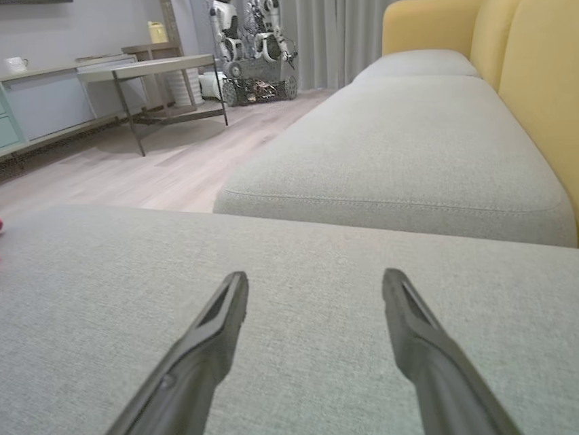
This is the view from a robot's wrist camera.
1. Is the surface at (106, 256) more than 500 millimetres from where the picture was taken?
no
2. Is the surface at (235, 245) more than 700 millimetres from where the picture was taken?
no
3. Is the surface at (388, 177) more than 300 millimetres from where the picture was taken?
yes
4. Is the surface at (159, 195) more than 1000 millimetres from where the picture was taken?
yes
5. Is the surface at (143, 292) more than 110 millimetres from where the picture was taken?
yes
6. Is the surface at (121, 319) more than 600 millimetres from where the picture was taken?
no
